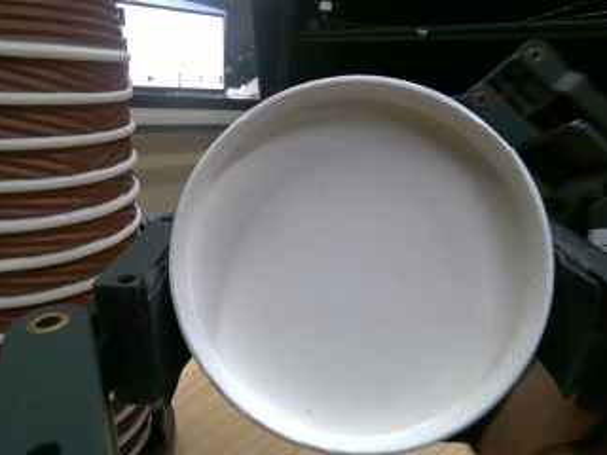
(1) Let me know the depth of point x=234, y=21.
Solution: 230.1 centimeters.
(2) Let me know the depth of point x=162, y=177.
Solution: 167.5 centimeters.
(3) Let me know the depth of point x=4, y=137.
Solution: 12.8 centimeters.
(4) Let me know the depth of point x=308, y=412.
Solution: 8.0 centimeters.
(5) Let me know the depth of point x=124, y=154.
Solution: 16.6 centimeters.
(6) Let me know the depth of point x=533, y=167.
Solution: 13.6 centimeters.
